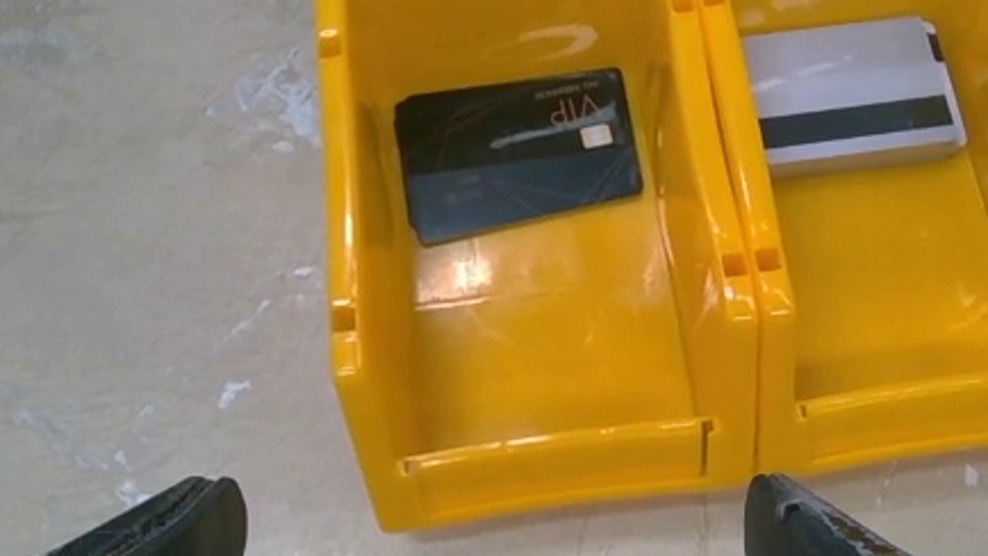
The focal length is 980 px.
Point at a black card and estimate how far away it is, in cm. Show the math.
Location: (515, 151)
Edge pixels: (405, 173), (630, 129)
Apparent span = √((630 - 405)² + (173 - 129)²) = 229 px
Real span ≈ 8.7 cm
Depth = focal length × real span / apparent span = 980 × 8.7 / 229 = 37.2 cm
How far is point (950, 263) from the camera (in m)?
0.357
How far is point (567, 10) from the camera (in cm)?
33.9
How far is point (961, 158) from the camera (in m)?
0.368
